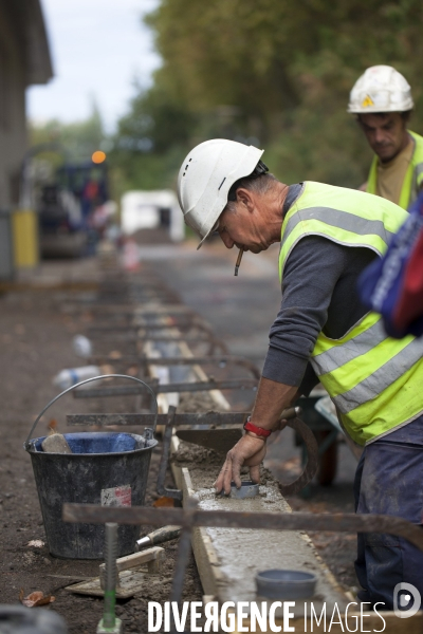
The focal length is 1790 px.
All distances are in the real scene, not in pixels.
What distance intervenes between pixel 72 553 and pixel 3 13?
132 ft

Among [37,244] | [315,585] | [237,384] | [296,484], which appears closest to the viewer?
[315,585]

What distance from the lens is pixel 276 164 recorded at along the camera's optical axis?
6565 cm

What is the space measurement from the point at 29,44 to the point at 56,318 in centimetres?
2720

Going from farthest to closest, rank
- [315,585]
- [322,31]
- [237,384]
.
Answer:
[322,31] → [237,384] → [315,585]

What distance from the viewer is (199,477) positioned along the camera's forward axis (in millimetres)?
9094

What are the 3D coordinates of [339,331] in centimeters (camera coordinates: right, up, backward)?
(50, -6, -697)

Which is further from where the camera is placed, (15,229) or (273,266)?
(273,266)

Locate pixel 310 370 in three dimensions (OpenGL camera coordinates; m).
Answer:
(0.44, -0.24, -8.07)

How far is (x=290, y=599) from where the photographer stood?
5929 mm

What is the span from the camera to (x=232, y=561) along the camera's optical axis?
21.9 feet

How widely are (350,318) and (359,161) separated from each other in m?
29.4

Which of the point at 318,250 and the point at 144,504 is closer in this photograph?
the point at 318,250

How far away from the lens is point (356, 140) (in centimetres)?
3508

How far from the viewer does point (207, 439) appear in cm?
966

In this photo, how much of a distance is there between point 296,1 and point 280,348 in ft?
149

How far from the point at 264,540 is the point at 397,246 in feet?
9.45

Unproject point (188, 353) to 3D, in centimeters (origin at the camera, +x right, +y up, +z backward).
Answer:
(-22, -36, -1774)

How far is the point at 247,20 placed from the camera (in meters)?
54.5

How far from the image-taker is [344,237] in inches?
265

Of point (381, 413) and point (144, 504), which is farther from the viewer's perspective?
point (144, 504)

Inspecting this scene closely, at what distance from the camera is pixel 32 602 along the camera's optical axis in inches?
292

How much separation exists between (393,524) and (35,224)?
1448 inches
